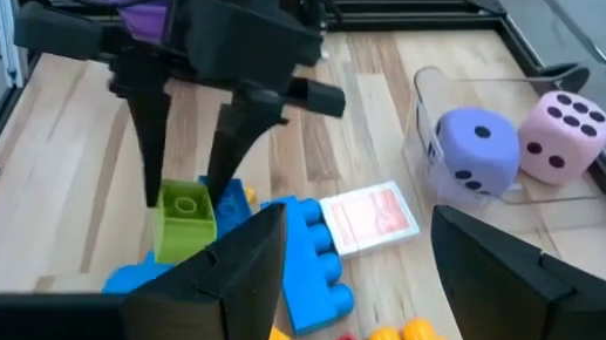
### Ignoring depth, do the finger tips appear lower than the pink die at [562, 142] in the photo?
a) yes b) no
a

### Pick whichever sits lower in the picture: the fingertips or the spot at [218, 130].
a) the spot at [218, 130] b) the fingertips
b

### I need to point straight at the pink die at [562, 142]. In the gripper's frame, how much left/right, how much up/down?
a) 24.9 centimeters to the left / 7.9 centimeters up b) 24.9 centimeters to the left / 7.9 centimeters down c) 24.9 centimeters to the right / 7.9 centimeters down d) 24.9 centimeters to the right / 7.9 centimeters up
c

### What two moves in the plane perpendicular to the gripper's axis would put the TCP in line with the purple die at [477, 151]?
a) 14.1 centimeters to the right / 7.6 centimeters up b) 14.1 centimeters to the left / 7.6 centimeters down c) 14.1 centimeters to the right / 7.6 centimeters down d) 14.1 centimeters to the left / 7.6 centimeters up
c

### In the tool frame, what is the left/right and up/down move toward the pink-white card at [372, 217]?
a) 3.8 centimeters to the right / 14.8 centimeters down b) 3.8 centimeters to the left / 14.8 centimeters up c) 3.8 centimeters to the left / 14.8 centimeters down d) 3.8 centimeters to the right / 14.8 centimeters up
a

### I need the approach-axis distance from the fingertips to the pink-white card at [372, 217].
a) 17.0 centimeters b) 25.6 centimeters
b

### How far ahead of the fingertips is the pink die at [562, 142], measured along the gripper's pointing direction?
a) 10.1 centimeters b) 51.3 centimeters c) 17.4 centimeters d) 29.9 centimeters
d

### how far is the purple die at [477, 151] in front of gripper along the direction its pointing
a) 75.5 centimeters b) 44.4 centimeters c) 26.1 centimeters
c

